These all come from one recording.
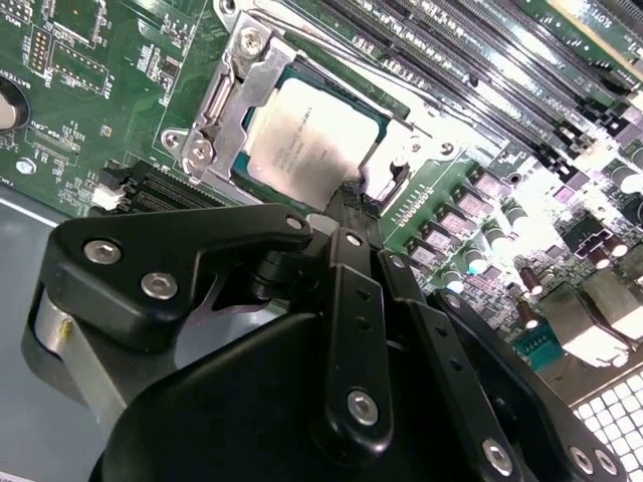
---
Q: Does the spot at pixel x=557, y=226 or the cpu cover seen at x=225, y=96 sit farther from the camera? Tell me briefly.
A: The spot at pixel x=557, y=226 is the farther one.
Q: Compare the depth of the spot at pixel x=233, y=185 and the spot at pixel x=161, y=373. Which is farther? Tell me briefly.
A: Probably the spot at pixel x=233, y=185.
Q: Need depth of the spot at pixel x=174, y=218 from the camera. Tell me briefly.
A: It's about 8.9 centimeters away.
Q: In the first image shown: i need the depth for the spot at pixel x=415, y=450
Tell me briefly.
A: The spot at pixel x=415, y=450 sits about 6.9 centimeters away.
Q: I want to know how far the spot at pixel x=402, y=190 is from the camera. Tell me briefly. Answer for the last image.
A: I'd say 15.8 centimeters.
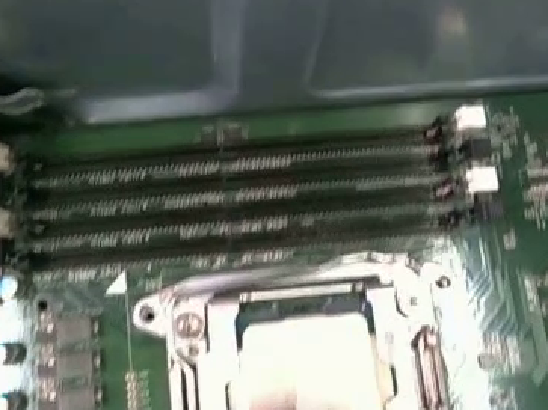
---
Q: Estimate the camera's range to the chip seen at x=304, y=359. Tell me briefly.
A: Estimated at 17.8 centimeters.
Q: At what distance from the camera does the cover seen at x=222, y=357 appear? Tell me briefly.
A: It's roughly 17.7 centimeters from the lens.
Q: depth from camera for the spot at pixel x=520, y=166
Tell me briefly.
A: Its depth is about 20.5 centimeters.
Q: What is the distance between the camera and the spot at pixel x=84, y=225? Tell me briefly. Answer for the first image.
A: I'd estimate 7.5 centimeters.
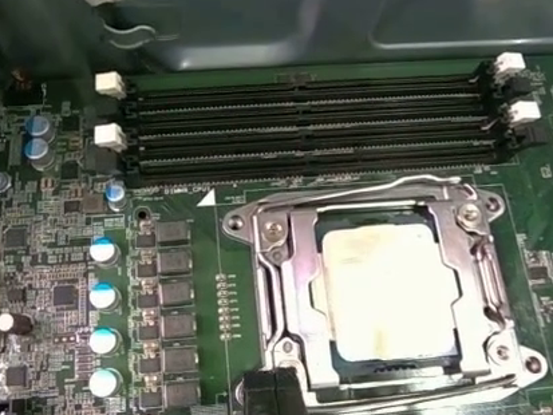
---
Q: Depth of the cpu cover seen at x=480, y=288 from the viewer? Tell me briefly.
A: It's 18.3 centimeters away.
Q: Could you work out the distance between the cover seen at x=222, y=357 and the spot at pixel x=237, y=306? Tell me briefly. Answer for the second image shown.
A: I get 1.6 centimeters.
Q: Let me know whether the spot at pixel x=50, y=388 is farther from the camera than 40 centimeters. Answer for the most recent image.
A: No
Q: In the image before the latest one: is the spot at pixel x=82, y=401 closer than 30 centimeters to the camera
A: Yes
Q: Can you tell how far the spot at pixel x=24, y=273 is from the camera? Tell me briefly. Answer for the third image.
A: 17.1 centimeters.
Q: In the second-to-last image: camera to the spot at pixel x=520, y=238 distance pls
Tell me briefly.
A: Estimated at 19.9 centimeters.
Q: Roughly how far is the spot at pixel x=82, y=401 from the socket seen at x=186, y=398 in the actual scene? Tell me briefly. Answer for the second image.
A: I'd say 3.0 centimeters.
